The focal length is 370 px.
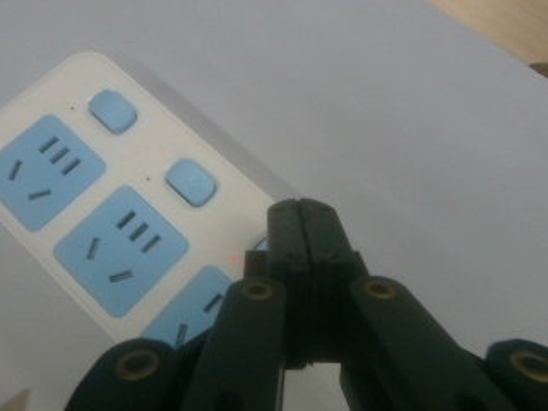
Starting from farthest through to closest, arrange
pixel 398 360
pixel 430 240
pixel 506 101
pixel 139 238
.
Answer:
pixel 506 101 > pixel 430 240 > pixel 139 238 > pixel 398 360

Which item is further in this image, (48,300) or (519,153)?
(519,153)

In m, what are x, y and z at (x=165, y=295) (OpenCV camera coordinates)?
(-0.036, 0.030, 0.122)

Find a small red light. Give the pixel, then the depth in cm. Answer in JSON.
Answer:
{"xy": [233, 256], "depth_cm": 12.8}

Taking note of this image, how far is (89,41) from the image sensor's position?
183 mm

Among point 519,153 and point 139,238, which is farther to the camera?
point 519,153

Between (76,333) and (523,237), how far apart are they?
7.73 inches

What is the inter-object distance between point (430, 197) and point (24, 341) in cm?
18.1

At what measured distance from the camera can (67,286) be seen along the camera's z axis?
0.396ft

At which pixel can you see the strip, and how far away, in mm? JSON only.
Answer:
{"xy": [76, 213], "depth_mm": 127}

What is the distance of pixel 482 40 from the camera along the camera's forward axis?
7.97 inches

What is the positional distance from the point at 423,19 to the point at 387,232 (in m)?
0.123

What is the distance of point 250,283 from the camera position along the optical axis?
75 millimetres

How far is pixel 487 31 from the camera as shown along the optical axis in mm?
234

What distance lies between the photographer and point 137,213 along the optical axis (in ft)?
0.423

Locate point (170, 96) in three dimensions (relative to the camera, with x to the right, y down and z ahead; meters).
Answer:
(-0.050, -0.052, 0.177)

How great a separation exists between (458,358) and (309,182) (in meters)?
0.121

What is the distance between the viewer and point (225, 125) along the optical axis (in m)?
0.175

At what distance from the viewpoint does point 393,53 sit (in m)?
0.195
